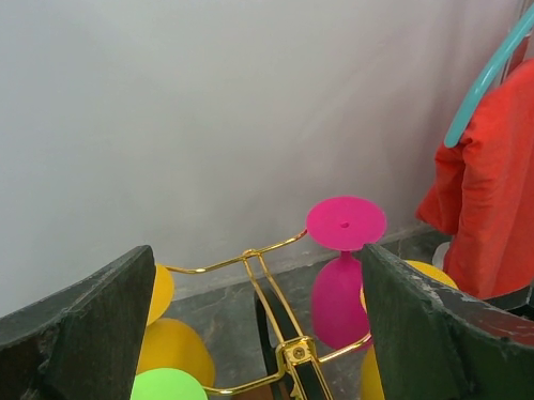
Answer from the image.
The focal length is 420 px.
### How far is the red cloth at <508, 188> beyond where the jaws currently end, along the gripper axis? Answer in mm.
Approx. 170 mm.

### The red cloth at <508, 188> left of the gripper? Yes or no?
No.

